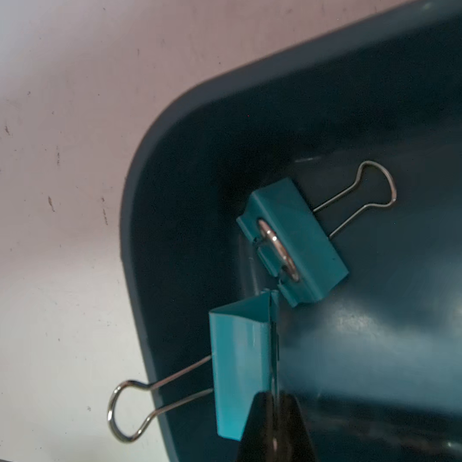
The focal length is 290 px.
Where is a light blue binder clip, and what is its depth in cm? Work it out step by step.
Location: (300, 258)
Edges: (262, 261), (393, 178)
Size in pixels = √((393 − 262)² + (261 − 178)²) = 155 px
Real size ≈ 6.6 cm
Depth = focal length × real size ÷ size in pixels = 290 × 6.6 ÷ 155 = 12.3 cm
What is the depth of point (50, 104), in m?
0.196
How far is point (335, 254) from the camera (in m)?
0.132
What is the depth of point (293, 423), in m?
0.078
